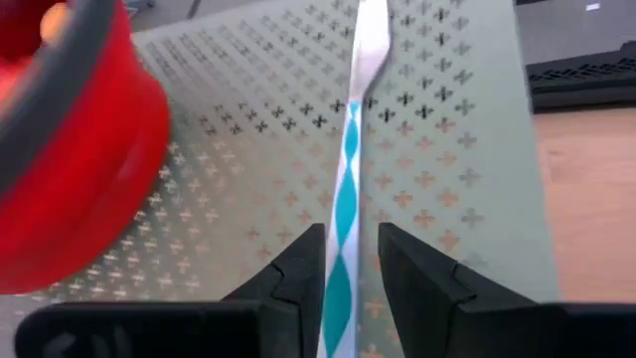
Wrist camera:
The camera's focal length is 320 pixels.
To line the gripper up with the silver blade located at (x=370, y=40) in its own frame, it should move 15mm right and 66mm up.
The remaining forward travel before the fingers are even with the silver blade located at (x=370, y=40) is 83mm.
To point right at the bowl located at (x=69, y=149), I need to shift 96mm left and 28mm up.
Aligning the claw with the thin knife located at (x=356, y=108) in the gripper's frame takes 6mm right and 35mm up.
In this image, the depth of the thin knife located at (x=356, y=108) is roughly 148mm.
